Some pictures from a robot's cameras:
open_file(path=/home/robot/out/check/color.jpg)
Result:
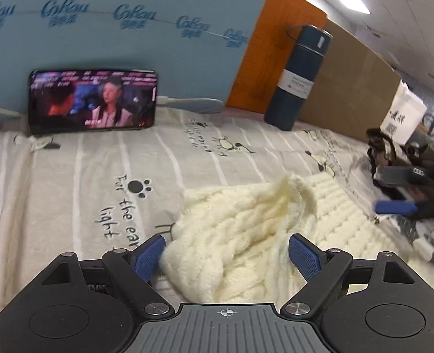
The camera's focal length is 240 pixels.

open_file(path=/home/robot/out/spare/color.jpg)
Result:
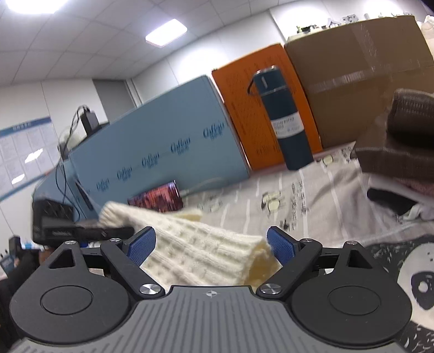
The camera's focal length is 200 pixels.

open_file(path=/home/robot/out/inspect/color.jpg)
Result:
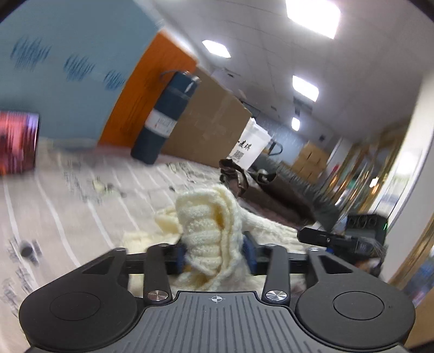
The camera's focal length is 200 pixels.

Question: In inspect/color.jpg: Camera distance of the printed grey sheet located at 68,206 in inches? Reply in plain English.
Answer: The z-distance from the camera to the printed grey sheet located at 68,206 is 6.8 inches.

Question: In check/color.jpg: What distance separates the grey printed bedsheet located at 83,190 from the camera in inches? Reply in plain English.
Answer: The grey printed bedsheet located at 83,190 has a depth from the camera of 6.5 inches.

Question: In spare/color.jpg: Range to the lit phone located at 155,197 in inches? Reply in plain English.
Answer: Relative to the camera, the lit phone located at 155,197 sits at a depth of 19.7 inches.

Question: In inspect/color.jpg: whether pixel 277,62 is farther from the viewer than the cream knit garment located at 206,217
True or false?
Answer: true

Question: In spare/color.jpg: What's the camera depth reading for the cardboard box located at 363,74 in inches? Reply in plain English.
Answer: By my estimate, the cardboard box located at 363,74 is 13.5 inches from the camera.

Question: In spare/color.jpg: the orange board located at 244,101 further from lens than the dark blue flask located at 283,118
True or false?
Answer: true

